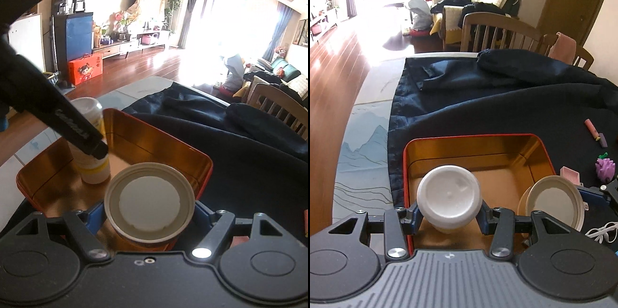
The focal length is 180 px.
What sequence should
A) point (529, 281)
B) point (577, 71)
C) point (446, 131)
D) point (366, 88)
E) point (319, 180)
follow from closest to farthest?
point (529, 281), point (446, 131), point (366, 88), point (577, 71), point (319, 180)

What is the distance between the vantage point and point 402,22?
6.682ft

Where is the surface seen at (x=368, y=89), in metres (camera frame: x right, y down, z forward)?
(-0.201, -0.139, 0.321)

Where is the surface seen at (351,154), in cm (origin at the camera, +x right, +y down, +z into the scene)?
(-17.9, -0.1, 24.2)

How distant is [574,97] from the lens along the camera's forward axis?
1.241 feet

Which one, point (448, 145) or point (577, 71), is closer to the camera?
point (448, 145)

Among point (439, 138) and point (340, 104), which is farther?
point (340, 104)

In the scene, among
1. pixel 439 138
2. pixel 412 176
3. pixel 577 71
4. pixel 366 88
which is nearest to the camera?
pixel 439 138

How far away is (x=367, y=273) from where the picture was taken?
4.2 cm

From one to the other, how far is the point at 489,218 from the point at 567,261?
0.062 m

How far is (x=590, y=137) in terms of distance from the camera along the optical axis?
0.363m

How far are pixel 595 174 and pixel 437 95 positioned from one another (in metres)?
0.373

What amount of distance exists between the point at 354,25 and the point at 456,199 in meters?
4.060

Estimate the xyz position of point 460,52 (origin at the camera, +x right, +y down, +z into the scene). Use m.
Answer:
(-0.004, -0.283, 0.438)

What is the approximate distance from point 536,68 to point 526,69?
0.124ft

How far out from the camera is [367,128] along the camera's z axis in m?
0.271

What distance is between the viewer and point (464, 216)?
0.354 ft

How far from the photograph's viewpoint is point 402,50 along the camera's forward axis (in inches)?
73.42

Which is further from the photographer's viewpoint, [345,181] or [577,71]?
[577,71]

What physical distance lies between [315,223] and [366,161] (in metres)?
1.008

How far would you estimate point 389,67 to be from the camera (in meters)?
0.365

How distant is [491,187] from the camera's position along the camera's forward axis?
0.249 meters

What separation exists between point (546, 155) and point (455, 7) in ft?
5.918
